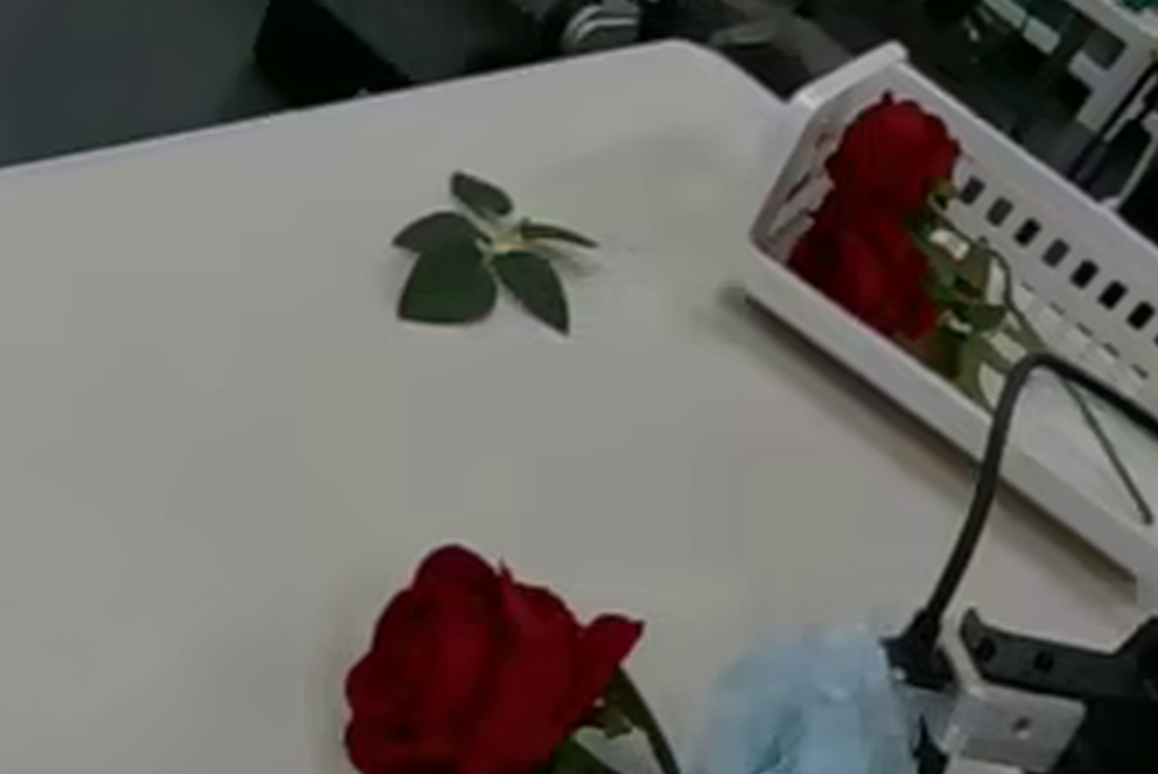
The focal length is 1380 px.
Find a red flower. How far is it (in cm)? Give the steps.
Location: (460, 688)
Edges: (376, 632), (566, 738)
Size in pixels = sqrt((566 - 376)**2 + (738 - 632)**2) = 218 px
Physical size ~ 7.0 cm
Depth = focal length * physical size / size in pixels = 1380 * 7.0 / 218 = 44.3 cm
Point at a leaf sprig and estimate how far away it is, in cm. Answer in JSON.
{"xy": [460, 267], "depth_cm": 67.0}
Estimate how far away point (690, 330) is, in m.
0.762
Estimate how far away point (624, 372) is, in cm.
69.0
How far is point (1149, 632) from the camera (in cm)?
43.4
